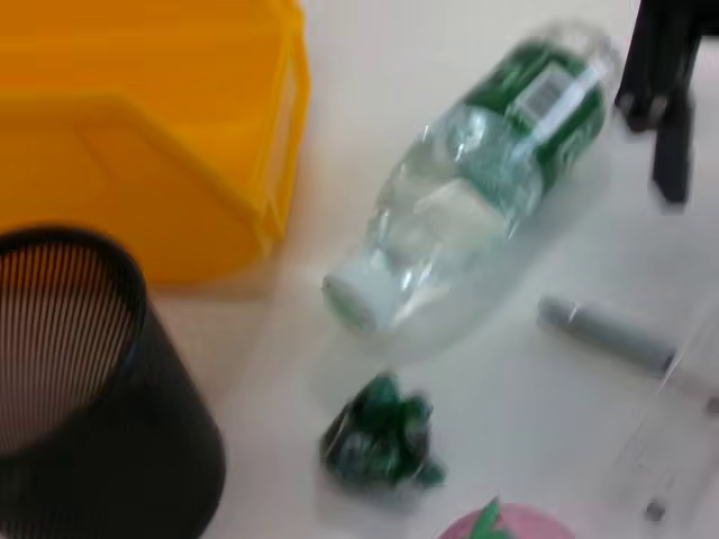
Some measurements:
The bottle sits 28.9 centimetres from the camera.
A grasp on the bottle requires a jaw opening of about 5.9 centimetres.
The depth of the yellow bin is 37.7 centimetres.
